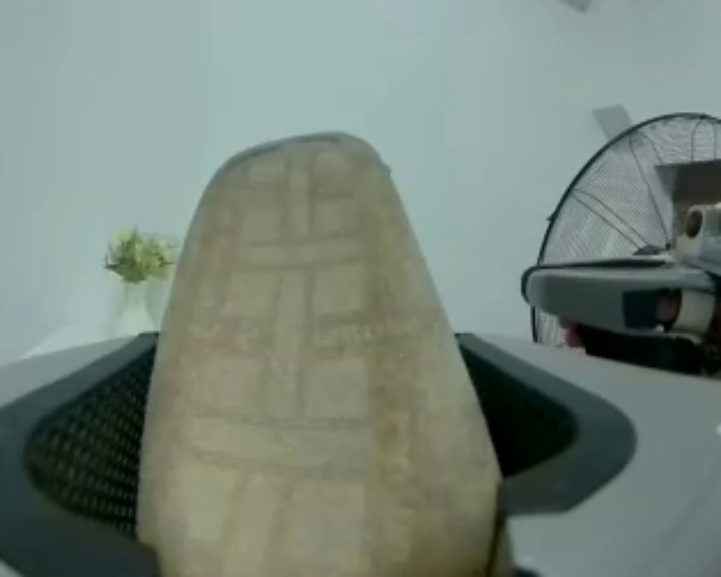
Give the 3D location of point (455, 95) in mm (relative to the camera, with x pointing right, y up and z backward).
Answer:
(320, 583, -968)

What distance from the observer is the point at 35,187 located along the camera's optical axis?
641 mm

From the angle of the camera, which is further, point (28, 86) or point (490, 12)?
point (490, 12)

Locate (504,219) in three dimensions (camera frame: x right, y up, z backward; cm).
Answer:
(48.1, 20.9, -112.5)

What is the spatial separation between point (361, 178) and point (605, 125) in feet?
5.334

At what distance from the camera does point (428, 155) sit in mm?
980

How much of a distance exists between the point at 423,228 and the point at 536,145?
0.545 m

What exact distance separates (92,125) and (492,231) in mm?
1229

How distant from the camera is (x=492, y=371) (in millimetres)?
102

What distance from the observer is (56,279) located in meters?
0.721

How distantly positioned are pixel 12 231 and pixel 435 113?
126.9 cm

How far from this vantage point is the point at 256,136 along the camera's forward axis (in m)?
0.805

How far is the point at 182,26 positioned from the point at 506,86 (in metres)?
1.060

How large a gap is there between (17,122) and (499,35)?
156.3cm

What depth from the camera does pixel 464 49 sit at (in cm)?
94.5

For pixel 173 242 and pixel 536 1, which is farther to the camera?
pixel 536 1

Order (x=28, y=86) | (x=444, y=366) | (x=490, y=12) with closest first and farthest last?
(x=444, y=366) < (x=28, y=86) < (x=490, y=12)

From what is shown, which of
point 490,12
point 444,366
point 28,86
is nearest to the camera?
point 444,366

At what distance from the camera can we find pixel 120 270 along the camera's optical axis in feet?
2.077

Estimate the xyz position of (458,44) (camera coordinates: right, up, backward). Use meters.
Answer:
(0.349, 0.759, -0.934)

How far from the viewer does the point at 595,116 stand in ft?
3.961

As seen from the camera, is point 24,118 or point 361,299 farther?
point 24,118

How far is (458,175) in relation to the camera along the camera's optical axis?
3.377ft
